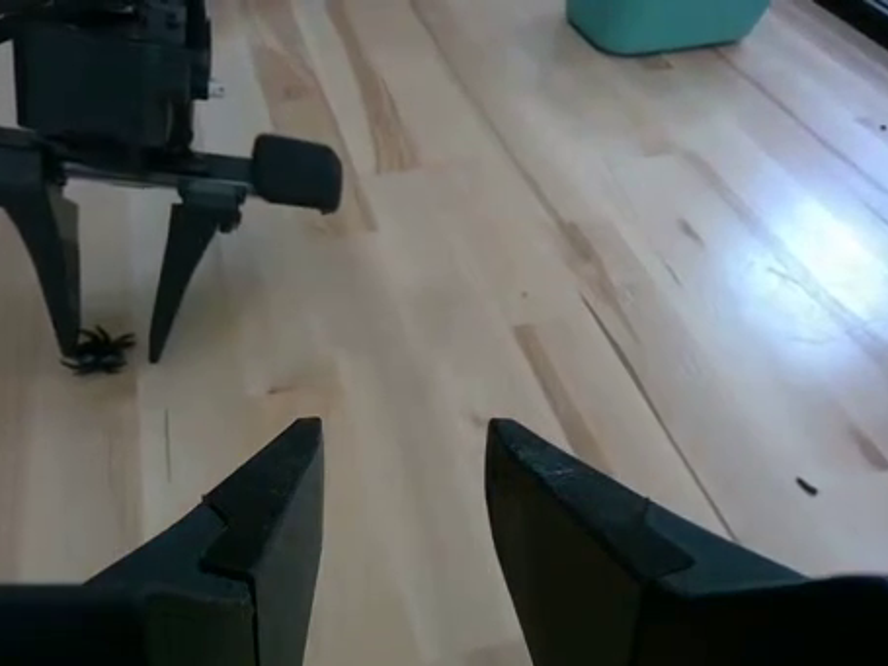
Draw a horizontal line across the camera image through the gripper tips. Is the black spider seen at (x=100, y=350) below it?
no

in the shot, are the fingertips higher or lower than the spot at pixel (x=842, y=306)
lower

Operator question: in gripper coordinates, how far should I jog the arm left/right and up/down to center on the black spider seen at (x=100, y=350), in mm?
129 millimetres to the left, 49 millimetres down

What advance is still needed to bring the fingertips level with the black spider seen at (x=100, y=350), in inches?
7.0 inches

